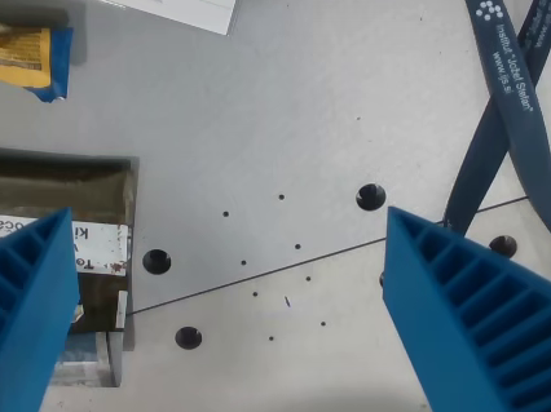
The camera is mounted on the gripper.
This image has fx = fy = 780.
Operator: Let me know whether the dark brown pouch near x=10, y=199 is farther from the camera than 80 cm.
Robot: No
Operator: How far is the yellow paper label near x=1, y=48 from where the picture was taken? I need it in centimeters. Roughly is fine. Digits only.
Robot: 40
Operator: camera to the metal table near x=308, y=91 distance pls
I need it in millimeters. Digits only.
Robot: 454
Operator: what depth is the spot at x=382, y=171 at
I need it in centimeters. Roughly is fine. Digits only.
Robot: 48
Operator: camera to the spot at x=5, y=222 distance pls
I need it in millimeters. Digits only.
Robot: 469
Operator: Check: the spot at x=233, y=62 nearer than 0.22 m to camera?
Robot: No
